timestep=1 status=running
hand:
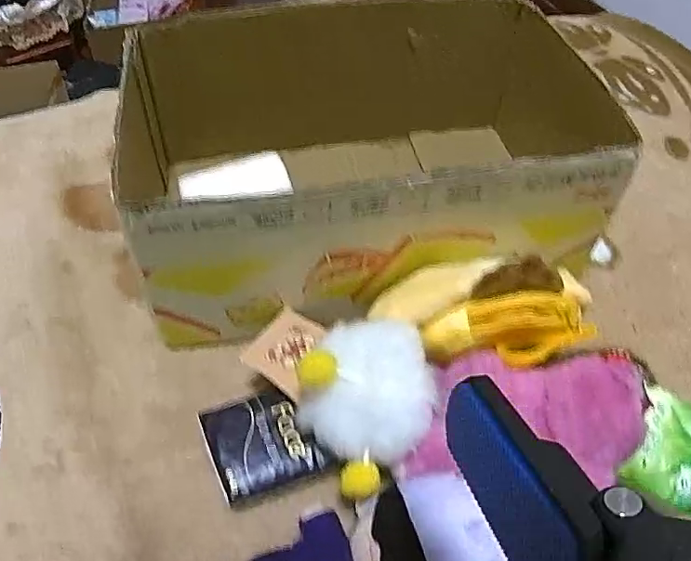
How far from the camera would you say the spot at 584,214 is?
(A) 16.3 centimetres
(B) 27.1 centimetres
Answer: (B)
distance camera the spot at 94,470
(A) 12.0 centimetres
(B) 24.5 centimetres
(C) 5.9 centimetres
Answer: (B)
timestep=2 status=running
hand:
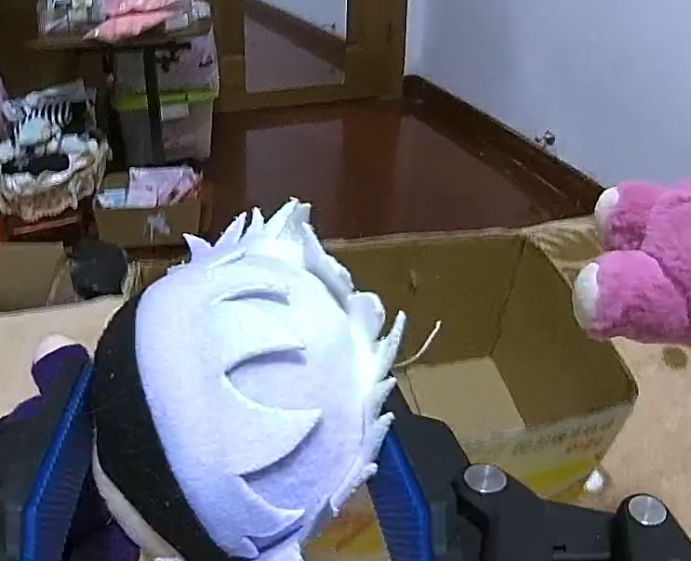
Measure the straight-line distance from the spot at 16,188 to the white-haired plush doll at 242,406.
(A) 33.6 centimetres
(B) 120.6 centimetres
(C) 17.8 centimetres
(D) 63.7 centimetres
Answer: (B)
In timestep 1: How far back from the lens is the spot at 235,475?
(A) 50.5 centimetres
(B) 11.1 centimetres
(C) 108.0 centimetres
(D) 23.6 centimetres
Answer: (D)
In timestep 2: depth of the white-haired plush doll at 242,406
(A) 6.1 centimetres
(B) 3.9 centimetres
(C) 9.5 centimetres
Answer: (C)
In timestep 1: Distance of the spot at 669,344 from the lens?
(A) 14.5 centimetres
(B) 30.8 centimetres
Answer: (B)
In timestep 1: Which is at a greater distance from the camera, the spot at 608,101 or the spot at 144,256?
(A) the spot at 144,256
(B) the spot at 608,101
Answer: (B)
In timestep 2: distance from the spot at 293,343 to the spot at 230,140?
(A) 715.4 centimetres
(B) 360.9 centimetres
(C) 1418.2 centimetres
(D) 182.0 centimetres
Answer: (D)
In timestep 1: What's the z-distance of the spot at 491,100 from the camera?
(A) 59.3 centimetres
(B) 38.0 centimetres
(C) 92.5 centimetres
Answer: (B)
